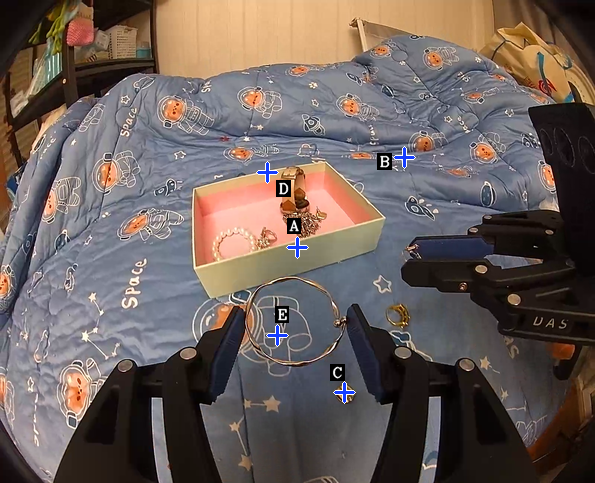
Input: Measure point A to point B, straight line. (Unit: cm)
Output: I'd say 41.4 centimeters.
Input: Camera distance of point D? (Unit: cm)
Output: Looks like 30.4 centimeters.
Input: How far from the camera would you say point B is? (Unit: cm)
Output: 46.0 centimeters, roughly.
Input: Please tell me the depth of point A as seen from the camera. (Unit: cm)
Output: Somewhere near 21.0 centimeters.
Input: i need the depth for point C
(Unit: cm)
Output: Approximately 14.9 centimeters.
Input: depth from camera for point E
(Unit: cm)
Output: 18.8 centimeters from the camera.
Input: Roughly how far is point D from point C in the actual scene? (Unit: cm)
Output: The distance is about 27.9 centimeters.
